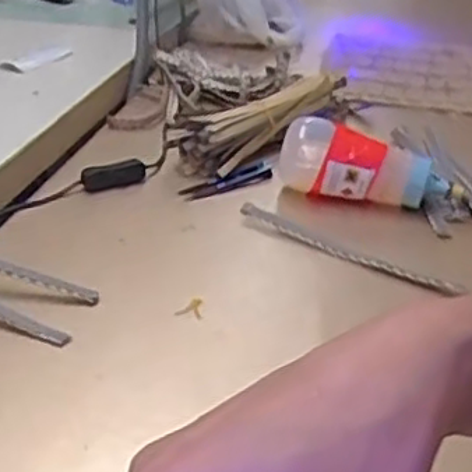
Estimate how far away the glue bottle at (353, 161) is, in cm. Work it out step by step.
Edge pixels: (278, 155), (450, 186)
Actual span ≈ 15.3 cm
Apparent span = √((450 - 278)² + (186 - 155)²) = 175 px
Focal length ≈ 830 px
Depth = focal length × actual span / apparent span = 830 × 15.3 / 175 = 72.6 cm
